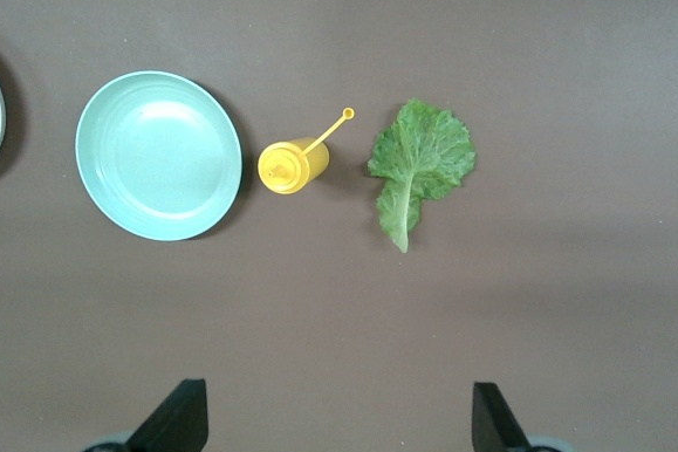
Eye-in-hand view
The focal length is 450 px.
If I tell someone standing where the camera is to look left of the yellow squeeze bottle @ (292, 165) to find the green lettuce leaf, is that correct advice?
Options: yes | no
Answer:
no
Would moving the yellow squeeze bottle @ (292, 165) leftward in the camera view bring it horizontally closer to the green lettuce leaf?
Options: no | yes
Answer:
no
